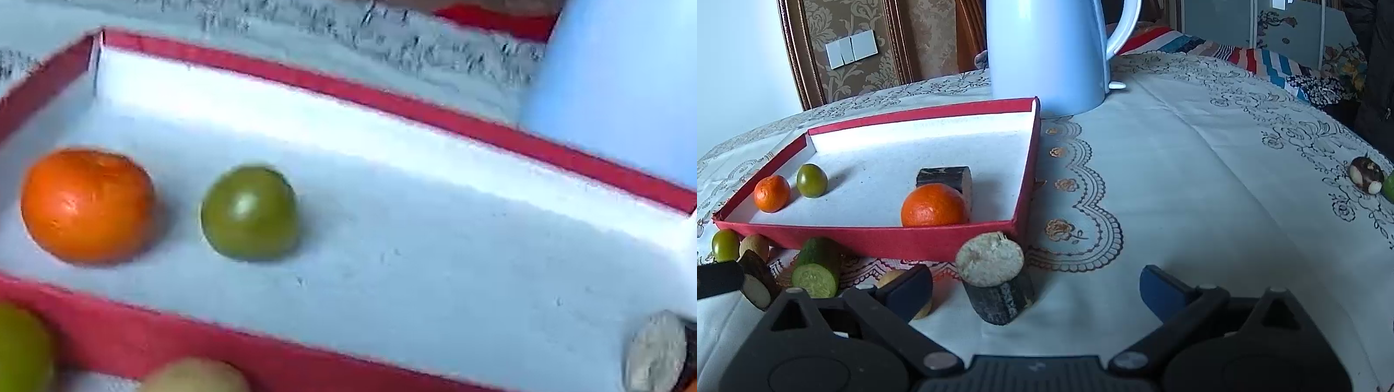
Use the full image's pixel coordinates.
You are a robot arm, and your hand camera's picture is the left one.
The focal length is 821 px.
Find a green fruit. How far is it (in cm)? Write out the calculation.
Pixel: (249, 213)
Edges: (200, 213), (299, 213)
Span in the image = 299 - 200 = 99 px
Actual span ≈ 3.3 cm
Distance = focal length × actual span / span in the image = 821 × 3.3 / 99 = 27.4 cm
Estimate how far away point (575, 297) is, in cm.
32.1
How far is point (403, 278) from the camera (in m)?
0.30
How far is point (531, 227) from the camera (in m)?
0.36
